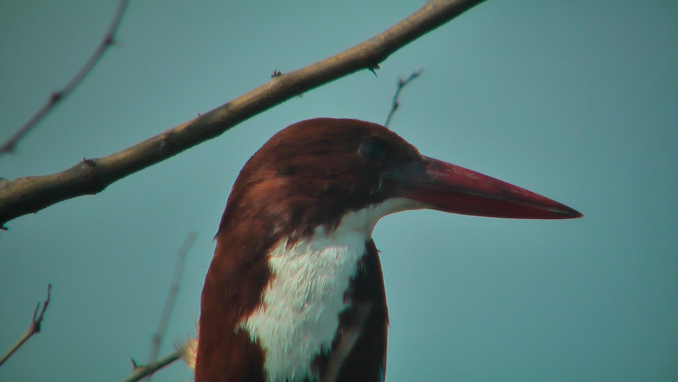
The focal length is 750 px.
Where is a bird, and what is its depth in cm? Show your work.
Pixel: (325, 250)
Endpoints: (194, 365), (433, 158)
Apparent size = sqrt((433 - 194)**2 + (365 - 158)**2) = 316 px
Actual size ~ 10.0 cm
Distance from the camera = focal length * actual size / apparent size = 750 * 10.0 / 316 = 23.7 cm
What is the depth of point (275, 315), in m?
0.221
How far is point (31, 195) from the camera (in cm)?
21.4
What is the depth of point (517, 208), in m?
0.282
